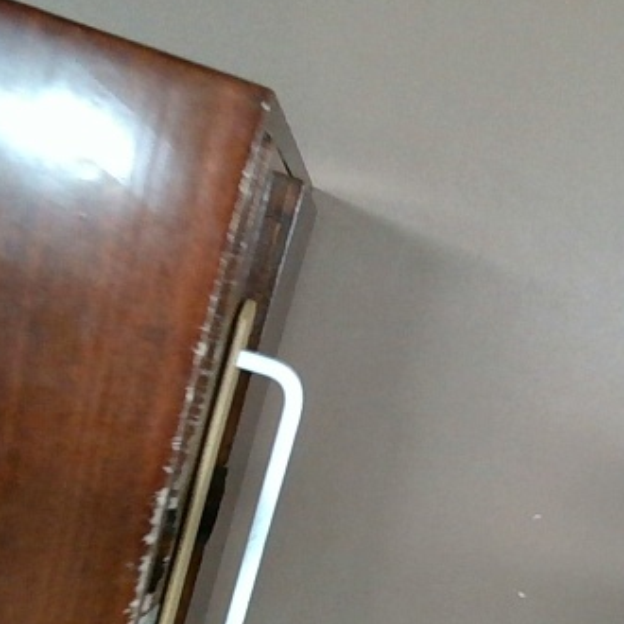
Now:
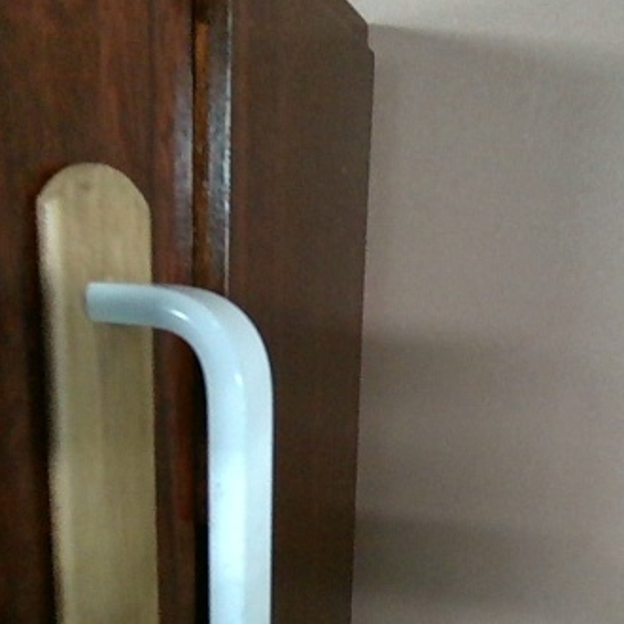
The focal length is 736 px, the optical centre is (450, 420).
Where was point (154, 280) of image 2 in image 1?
[248, 347]
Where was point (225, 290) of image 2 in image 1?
[265, 352]
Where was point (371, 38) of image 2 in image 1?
[316, 198]
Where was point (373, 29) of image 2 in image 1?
[318, 192]
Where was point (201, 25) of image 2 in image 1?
[285, 230]
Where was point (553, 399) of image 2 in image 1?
[379, 426]
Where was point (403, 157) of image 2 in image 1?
[319, 269]
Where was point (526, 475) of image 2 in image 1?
[355, 468]
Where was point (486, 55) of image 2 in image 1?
[379, 227]
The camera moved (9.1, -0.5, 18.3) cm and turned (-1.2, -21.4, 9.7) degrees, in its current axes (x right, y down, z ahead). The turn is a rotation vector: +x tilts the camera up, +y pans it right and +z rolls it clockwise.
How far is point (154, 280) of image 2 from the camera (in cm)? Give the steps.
Same point in image 1: (248, 347)
Lens distortion: small
Corrected for the turn = (248, 347) rotated by (1.2, 21.4, -9.7) degrees = (516, 345)
Parallax in x = 516 − 154 = 362 px
Pixels from centre = 516 − 450 = 66 px
Depth = (focal length × move right − pixels from centre × move ahead) / parallax = (736 × 9.1 − 66 × 18.3) / 362 = (6697.6 − 1207.8) / 362 = 5489.8 / 362 = 15.2 cm
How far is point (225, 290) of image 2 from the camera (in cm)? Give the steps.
Same point in image 1: (265, 352)
Lens distortion: small
Corrected for the turn = (265, 352) rotated by (1.2, 21.4, -9.7) degrees = (533, 347)
Parallax in x = 533 − 225 = 308 px
Pixels from centre = 533 − 450 = 83 px
Depth = (focal length × move right − pixels from centre × move ahead) / parallax = (736 × 9.1 − 83 × 18.3) / 308 = (6697.6 − 1518.9) / 308 = 5178.7 / 308 = 16.8 cm
